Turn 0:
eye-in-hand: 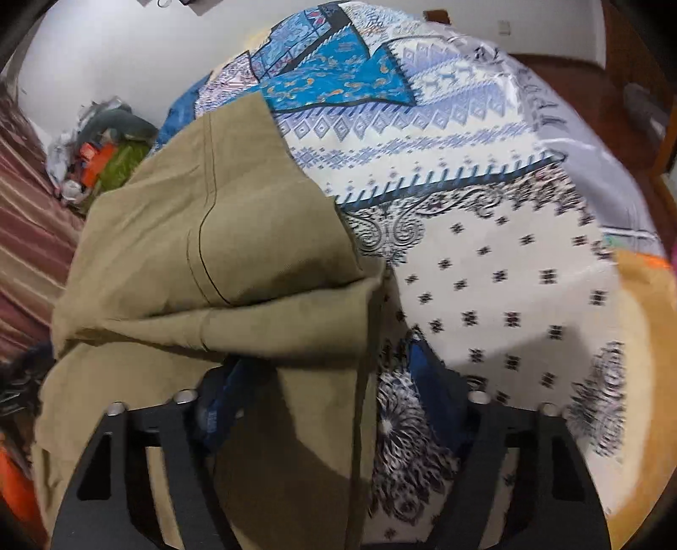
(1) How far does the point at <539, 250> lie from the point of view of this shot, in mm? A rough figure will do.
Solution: 84 mm.
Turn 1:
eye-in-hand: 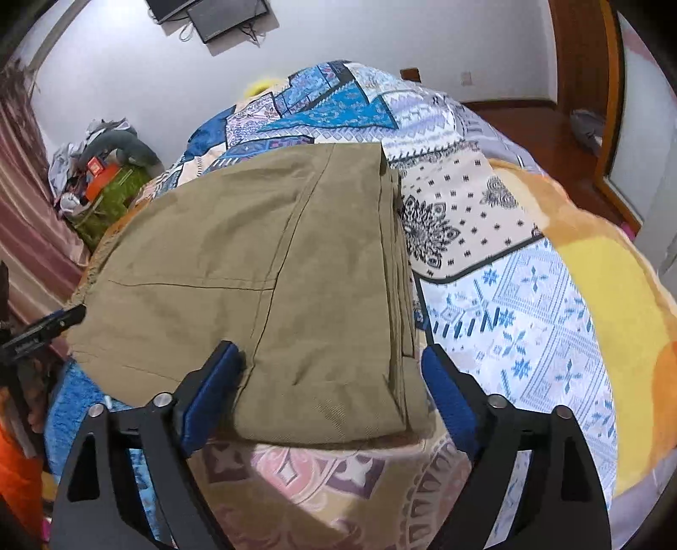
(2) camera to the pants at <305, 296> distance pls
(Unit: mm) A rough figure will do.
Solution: 136 mm.
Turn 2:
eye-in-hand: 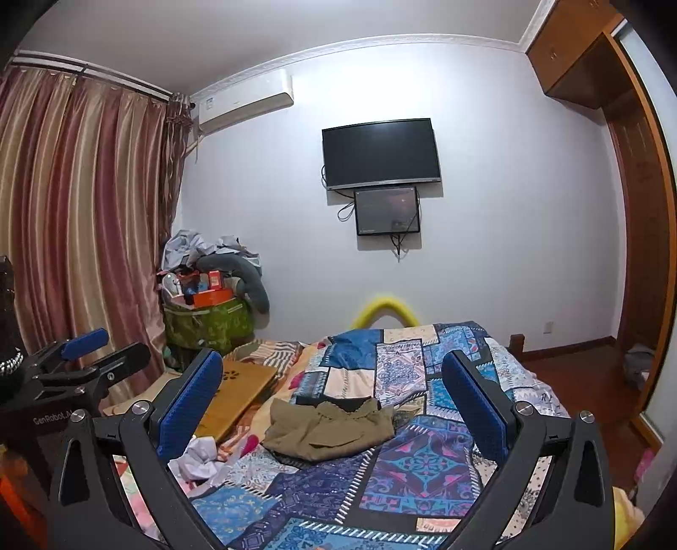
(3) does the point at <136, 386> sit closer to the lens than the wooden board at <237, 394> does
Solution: No.
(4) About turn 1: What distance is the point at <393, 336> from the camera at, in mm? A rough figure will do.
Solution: 119 mm.
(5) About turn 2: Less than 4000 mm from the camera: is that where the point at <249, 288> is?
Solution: Yes.
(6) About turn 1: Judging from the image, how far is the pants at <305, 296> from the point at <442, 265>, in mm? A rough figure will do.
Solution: 137 mm.
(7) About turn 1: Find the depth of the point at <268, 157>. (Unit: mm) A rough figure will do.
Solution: 256 mm.
